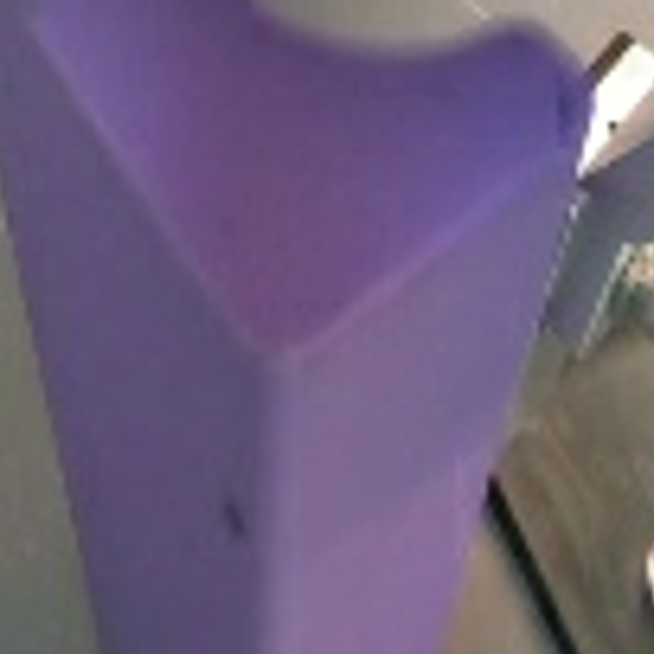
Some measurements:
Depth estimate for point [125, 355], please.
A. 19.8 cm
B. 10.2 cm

B

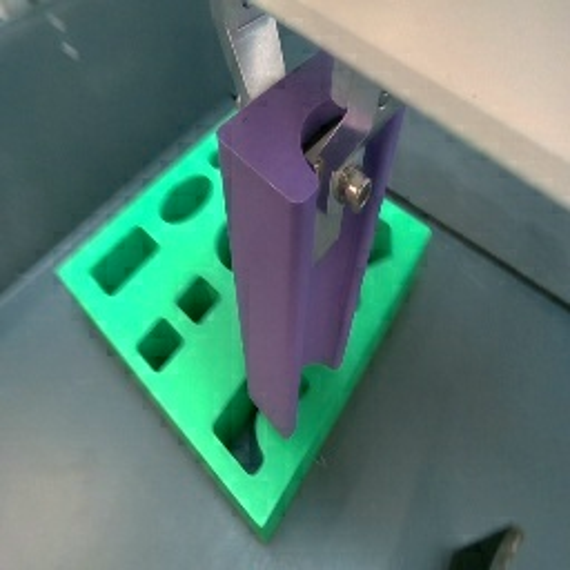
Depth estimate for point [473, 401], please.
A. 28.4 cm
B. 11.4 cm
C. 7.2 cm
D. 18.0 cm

A

